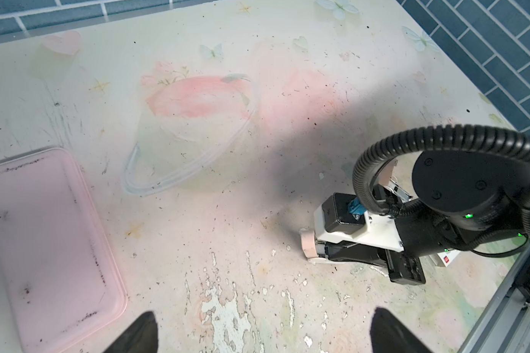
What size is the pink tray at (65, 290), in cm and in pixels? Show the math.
True size: about 20.4 cm
Edges: (29, 154), (79, 340)
Size in pixels = sqrt((79 - 29)^2 + (340 - 154)^2) = 193 px
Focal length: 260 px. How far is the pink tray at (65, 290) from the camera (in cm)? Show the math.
Distance = focal length * true size / size in pixels = 260 * 20.4 / 193 = 27.5 cm
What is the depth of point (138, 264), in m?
0.312
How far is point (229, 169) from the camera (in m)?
0.390
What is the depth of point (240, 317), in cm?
31.7
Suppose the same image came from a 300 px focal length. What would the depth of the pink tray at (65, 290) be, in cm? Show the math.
Distance = focal length * true size / size in pixels = 300 * 20.4 / 193 = 31.7 cm
